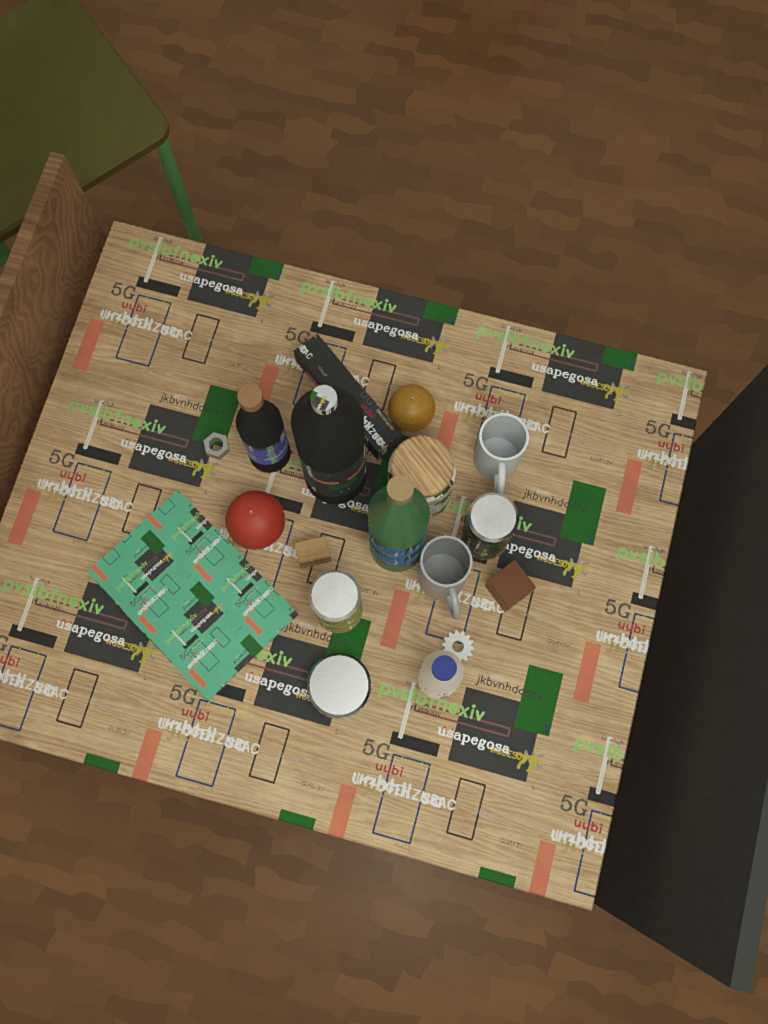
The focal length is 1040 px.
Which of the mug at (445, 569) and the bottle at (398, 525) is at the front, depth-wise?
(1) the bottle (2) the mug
(1) the bottle
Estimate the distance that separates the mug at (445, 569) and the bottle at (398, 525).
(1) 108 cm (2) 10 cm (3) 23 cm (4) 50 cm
(3) 23 cm
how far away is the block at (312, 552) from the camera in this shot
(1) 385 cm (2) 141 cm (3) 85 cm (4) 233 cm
(2) 141 cm
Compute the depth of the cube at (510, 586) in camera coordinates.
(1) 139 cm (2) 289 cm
(1) 139 cm
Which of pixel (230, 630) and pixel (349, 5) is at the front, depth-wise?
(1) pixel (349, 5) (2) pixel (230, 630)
(2) pixel (230, 630)
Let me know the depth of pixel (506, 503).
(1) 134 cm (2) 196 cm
(1) 134 cm
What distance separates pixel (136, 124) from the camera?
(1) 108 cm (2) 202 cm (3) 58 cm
(2) 202 cm
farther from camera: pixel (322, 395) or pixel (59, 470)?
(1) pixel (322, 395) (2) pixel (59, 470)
(2) pixel (59, 470)
